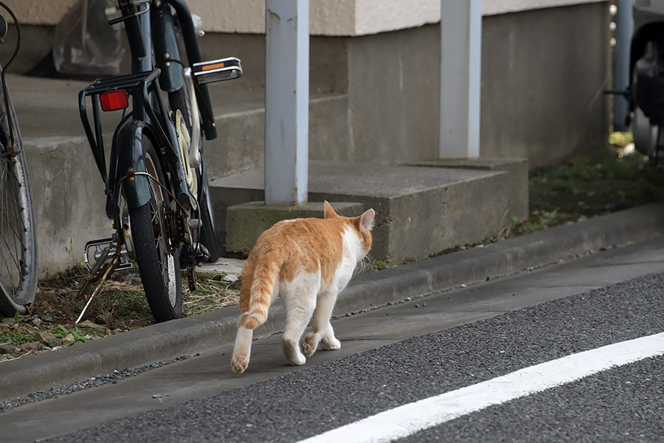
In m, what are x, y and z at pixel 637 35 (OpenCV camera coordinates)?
(2.48, -1.51, 16.14)

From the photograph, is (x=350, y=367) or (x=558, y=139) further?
(x=558, y=139)

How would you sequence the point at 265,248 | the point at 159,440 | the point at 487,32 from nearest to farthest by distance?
the point at 159,440, the point at 265,248, the point at 487,32

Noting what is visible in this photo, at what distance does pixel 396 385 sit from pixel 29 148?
12.6 ft

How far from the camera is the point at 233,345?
31.6 feet

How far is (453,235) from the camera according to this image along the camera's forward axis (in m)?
13.5

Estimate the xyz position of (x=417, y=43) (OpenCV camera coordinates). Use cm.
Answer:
(77, -160, 1789)

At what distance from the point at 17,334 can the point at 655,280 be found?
4276 millimetres

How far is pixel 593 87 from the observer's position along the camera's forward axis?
22.8 meters

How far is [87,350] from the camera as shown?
8484 mm

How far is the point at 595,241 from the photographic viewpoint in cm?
1460

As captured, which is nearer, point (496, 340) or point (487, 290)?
point (496, 340)

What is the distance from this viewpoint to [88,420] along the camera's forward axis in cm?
722

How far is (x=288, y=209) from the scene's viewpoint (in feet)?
39.1

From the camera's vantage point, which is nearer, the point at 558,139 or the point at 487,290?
the point at 487,290

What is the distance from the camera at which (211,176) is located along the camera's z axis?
45.4 feet

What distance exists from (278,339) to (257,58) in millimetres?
7574

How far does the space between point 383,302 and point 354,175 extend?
2817mm

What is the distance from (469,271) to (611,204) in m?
5.00

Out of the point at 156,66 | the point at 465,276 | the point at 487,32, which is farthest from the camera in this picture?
the point at 487,32

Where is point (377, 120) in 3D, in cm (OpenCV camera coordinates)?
(40, -88, 1731)

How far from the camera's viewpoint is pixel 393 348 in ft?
29.5

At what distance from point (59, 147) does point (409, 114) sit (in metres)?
7.03
